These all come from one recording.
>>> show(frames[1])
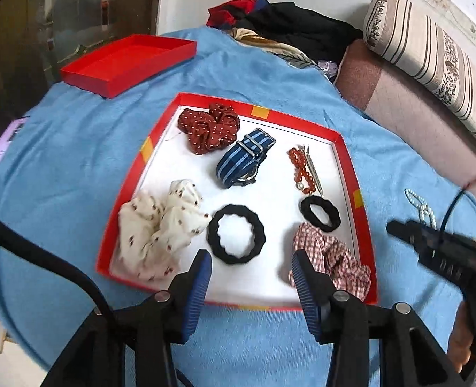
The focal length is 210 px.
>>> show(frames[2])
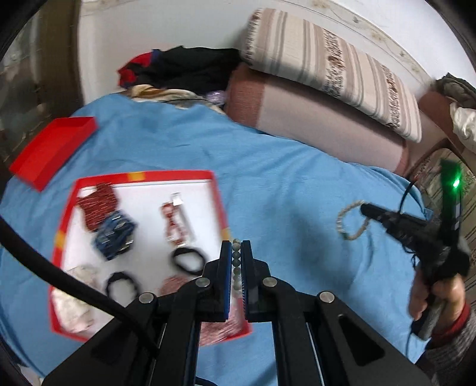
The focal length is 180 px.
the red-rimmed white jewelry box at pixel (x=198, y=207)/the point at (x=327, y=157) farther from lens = the point at (x=327, y=157)
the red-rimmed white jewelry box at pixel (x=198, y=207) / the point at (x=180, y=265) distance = 0.102 m
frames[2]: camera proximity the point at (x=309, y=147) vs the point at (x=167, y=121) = the point at (x=167, y=121)
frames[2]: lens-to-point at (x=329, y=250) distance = 0.293 m
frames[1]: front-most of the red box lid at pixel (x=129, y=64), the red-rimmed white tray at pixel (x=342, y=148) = the red-rimmed white tray
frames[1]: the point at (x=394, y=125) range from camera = 0.469 m
